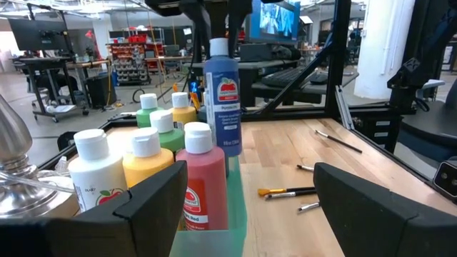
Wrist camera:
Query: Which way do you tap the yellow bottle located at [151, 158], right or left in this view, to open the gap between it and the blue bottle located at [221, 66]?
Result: Left.
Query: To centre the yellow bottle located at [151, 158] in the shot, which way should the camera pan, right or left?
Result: Left.
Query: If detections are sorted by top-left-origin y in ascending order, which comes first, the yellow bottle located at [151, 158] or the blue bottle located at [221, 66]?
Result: The blue bottle.
